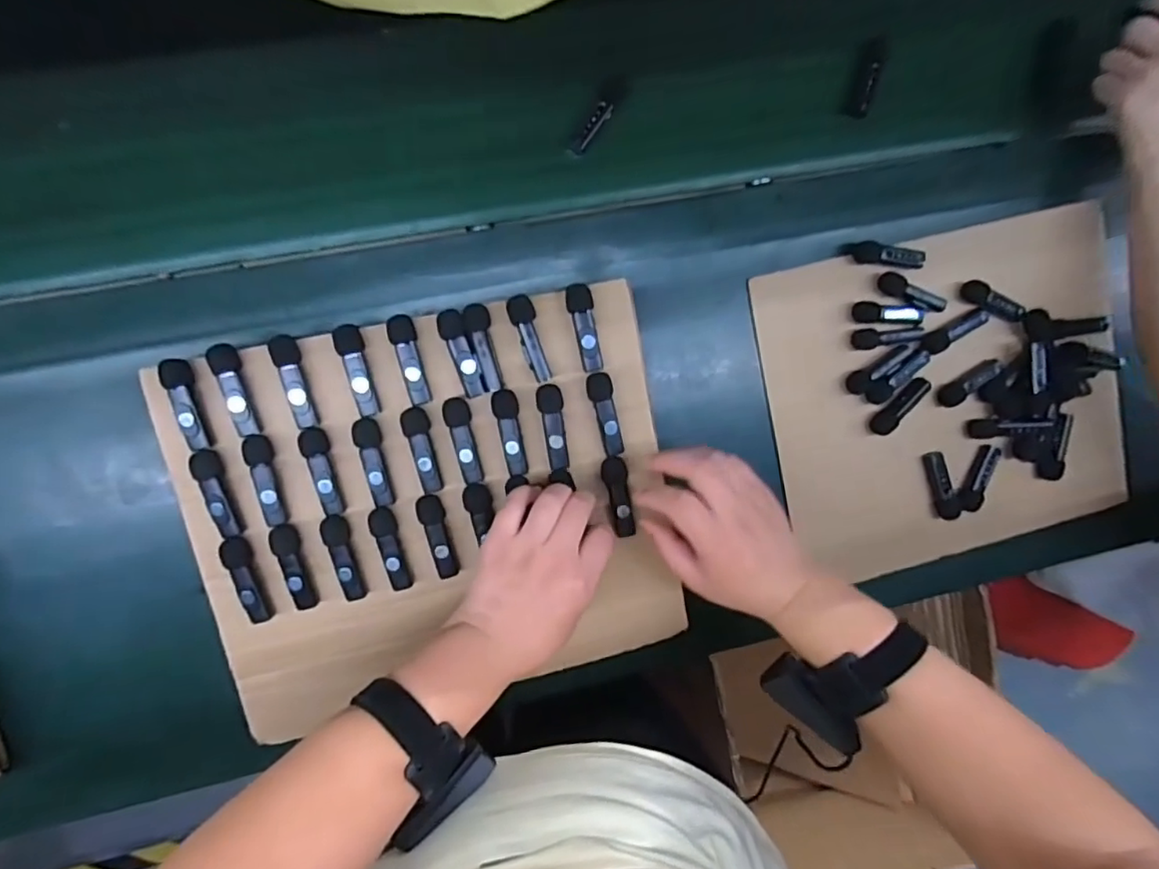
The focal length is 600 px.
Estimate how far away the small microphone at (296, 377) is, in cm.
42.7
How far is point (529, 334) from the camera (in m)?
0.45
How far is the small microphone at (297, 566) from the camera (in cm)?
44.4
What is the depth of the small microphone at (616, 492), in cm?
47.0
